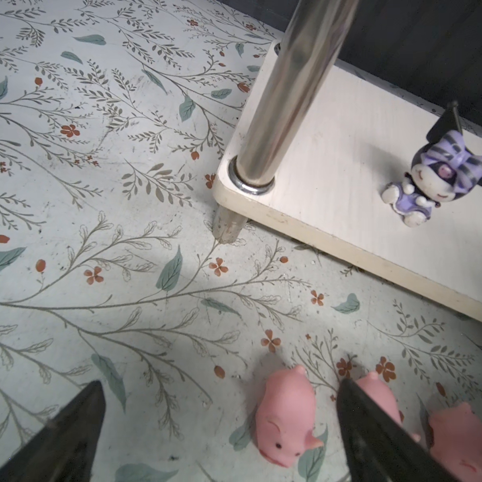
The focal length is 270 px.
The pink pig @ (285, 415) has a depth from the camera of 149 mm.
The lateral and vertical move bringing the gripper in line with the pink pig @ (285, 415) is 37 mm right and 59 mm down.
